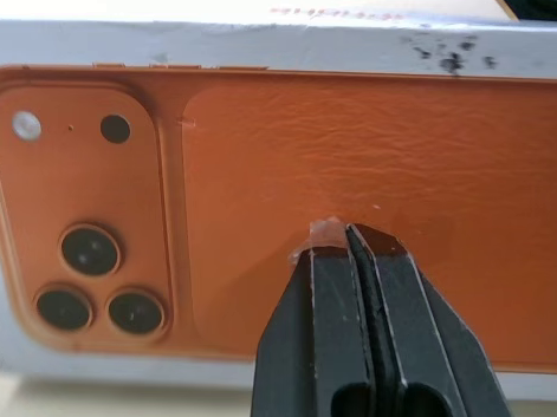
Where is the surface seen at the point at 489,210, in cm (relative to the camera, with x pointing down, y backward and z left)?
(0.1, -10.4, -4.8)

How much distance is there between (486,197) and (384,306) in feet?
0.165

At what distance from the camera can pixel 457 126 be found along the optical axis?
0.098 m

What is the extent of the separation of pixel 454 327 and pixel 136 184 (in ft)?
0.258

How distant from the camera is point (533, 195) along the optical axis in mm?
102

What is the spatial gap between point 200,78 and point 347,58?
32mm

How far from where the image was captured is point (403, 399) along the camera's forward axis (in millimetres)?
58

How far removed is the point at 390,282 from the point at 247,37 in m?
0.059

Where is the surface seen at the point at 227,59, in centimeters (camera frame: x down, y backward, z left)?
(-3.2, -9.9, 1.1)

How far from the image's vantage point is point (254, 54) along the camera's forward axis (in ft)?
0.320

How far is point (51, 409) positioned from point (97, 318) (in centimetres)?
4.6

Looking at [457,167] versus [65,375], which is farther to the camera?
[65,375]

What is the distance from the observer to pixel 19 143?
112 mm

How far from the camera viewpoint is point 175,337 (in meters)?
0.127

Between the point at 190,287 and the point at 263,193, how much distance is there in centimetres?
3.3

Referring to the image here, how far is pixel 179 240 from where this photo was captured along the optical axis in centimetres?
11.7

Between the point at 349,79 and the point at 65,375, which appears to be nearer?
the point at 349,79

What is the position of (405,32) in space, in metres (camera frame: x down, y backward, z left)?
(-0.036, -0.093, -0.025)

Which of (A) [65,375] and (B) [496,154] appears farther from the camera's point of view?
(A) [65,375]

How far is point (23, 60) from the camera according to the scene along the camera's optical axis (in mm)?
104

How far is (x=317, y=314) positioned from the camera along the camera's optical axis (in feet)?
0.215
